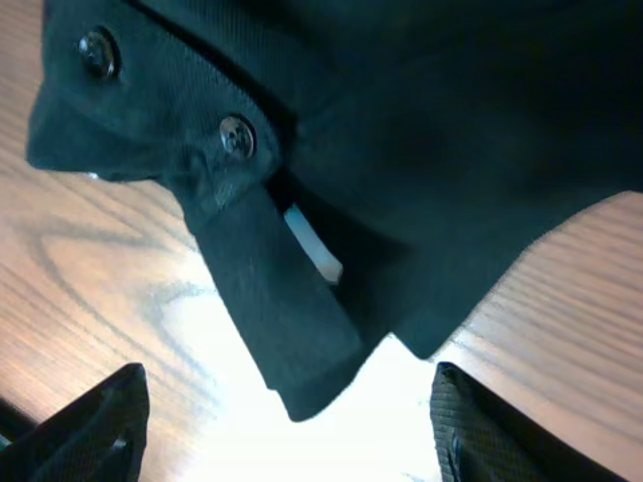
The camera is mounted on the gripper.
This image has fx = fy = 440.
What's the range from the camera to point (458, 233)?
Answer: 16.8 cm
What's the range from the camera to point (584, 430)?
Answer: 18.8 cm
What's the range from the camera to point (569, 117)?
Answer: 15.1 cm
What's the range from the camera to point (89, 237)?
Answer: 24.9 cm
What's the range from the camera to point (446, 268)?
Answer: 17.5 cm
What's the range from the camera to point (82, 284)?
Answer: 26.2 cm
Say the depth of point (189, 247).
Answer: 22.6 cm
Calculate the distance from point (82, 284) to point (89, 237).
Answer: 3.4 cm
